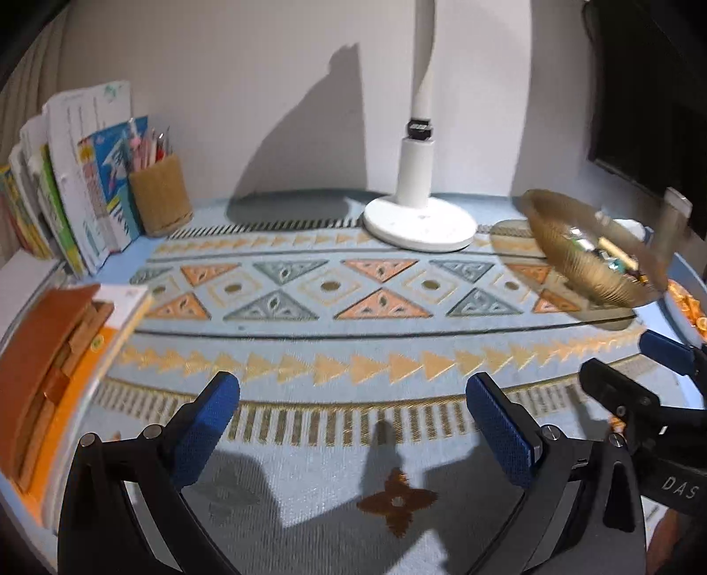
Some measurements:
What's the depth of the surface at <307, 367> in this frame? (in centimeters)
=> around 19.1 cm
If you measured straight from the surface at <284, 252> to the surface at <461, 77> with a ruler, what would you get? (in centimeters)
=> around 38.8 cm
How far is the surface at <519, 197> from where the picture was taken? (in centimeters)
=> around 42.9 cm
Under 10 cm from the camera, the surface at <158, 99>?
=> nope
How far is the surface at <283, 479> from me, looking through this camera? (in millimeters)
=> around 128 mm
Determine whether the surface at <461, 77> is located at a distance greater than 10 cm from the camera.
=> yep
